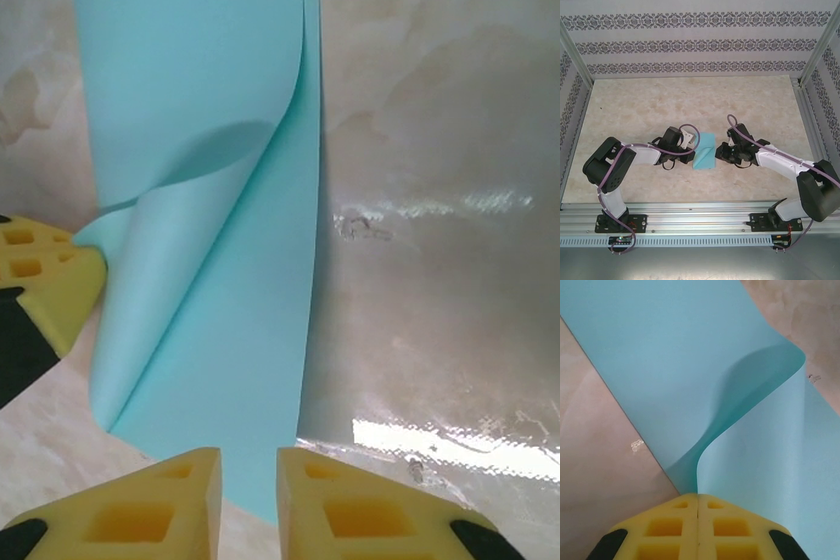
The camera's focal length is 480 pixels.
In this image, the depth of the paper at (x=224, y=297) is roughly 16.2 centimeters.
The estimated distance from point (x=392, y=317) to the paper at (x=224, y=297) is 5.7 centimeters.
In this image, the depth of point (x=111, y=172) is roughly 17.8 centimeters.
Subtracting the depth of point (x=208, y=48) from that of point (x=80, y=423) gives 6.7 centimeters.
